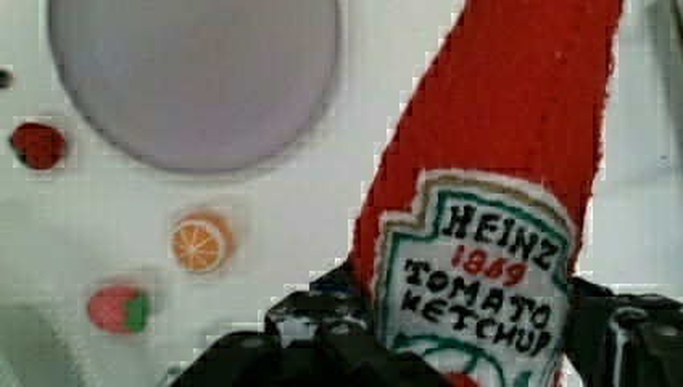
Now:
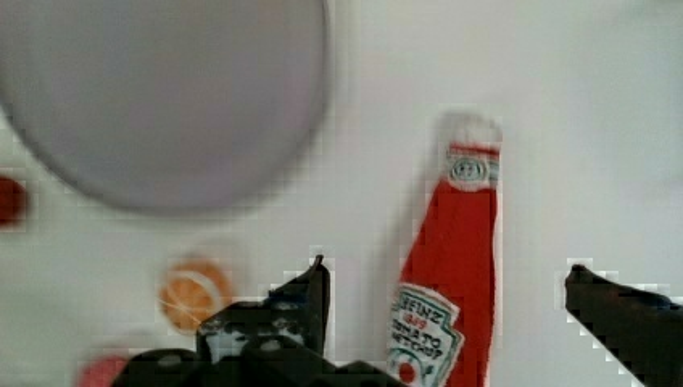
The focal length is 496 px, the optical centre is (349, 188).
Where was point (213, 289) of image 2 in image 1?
[220, 236]
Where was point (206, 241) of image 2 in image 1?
[215, 199]
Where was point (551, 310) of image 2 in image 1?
hidden
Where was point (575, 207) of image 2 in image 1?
hidden
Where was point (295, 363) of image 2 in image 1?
on the gripper
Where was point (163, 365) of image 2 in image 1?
on the gripper
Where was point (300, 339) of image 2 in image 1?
on the gripper
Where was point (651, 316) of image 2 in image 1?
on the gripper
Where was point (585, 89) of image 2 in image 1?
hidden
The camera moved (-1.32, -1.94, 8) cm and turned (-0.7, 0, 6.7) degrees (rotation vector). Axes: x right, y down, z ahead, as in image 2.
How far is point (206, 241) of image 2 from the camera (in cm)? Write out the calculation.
Same point in image 1: (215, 199)
Lens distortion: small
Without the rotation = (215, 199) rotated by (0.7, 0, -6.7) degrees = (217, 209)
Disparity in y = 209 − 241 = -32 px
Pixels from centre = 209 − 188 = 21 px
Depth = (focal length × move down − pixels from centre × move ahead) ÷ disparity = (496 × (-1.94) − 21 × 8) ÷ (-32) = (-962.24 − 168) ÷ (-32) = -1130.24 ÷ (-32) = 35.3 cm
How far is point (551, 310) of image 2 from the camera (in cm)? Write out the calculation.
Same point in image 1: hidden, so can't triangulate
Depth by eye ≈ 35.2 cm
